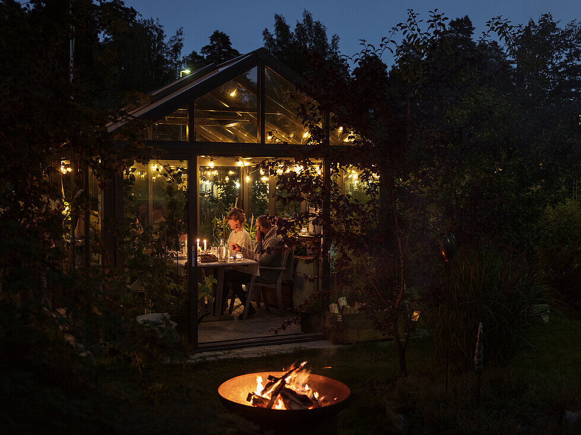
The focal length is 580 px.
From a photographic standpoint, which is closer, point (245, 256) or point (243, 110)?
point (243, 110)

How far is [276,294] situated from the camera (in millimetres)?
8037

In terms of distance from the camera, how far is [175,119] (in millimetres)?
6043

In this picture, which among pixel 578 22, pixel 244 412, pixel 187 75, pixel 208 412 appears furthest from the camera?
pixel 578 22

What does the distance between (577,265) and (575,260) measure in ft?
0.37

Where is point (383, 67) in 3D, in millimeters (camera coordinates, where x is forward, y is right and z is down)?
(4837, 772, -1256)

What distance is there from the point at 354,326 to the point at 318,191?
1867mm

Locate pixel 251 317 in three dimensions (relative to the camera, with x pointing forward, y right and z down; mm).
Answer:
(7940, -540, 1385)

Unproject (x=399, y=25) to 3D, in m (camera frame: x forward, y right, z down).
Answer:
(4.85, 0.91, -1.61)

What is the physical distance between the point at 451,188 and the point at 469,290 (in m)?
1.09

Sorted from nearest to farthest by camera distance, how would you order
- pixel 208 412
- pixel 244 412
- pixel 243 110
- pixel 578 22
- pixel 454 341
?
pixel 208 412
pixel 244 412
pixel 454 341
pixel 243 110
pixel 578 22

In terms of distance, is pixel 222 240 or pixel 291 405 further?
pixel 222 240

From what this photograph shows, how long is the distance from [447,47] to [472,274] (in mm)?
1934

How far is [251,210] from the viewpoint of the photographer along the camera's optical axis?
39.7ft

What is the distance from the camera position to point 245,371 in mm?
5547

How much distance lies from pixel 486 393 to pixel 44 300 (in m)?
3.20

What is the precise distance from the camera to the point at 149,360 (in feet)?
9.52

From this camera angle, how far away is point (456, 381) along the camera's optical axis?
4.59 meters

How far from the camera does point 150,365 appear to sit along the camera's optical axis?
2854mm

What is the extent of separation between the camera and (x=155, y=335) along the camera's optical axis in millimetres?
2724

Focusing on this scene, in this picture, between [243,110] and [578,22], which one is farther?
[578,22]

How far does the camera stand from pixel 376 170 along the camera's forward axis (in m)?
4.97

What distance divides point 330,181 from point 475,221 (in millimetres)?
1279
